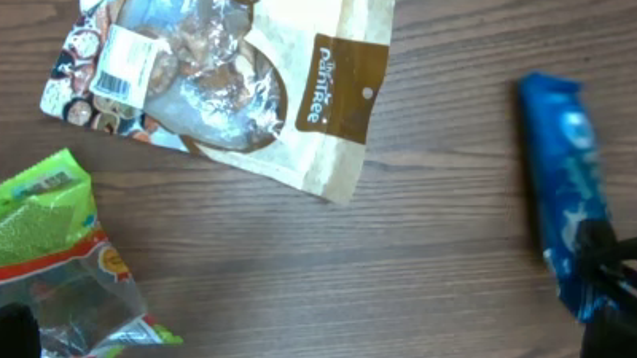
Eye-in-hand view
Say the depth of the surface at (223, 27). Tell me briefly.
Answer:
It's about 34.8 centimeters away.
Say the depth of the surface at (602, 220). Tell me briefly.
Answer:
It's about 38.0 centimeters away.
Say the depth of the surface at (190, 245). Tell me briefly.
Answer:
It's about 37.4 centimeters away.
Say the depth of the surface at (543, 357). Tell me briefly.
Answer:
It's about 42.4 centimeters away.
Say the depth of the surface at (269, 145). Tell me briefly.
Answer:
It's about 37.1 centimeters away.
